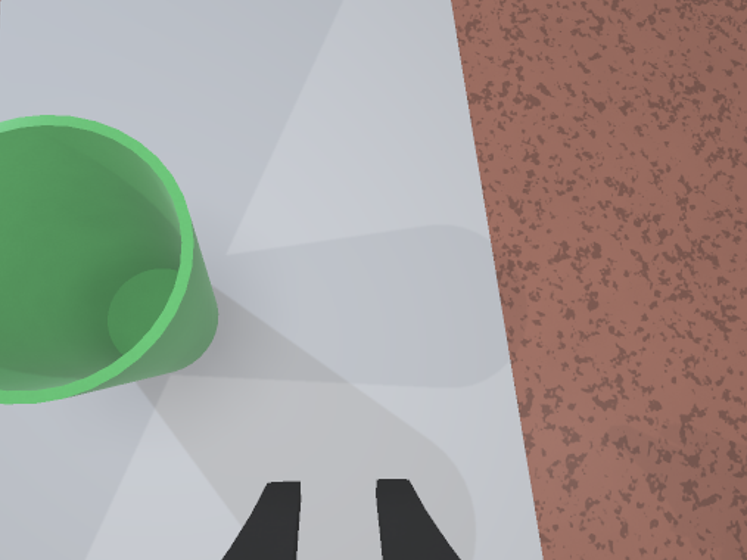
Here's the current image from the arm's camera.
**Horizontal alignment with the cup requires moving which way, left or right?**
left

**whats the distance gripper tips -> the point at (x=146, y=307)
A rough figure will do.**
15 centimetres

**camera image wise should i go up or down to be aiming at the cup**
up

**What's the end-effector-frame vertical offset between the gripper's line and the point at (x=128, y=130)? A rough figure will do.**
7 centimetres up

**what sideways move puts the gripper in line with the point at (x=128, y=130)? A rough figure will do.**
10 centimetres to the left

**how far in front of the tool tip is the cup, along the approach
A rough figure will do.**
8 centimetres

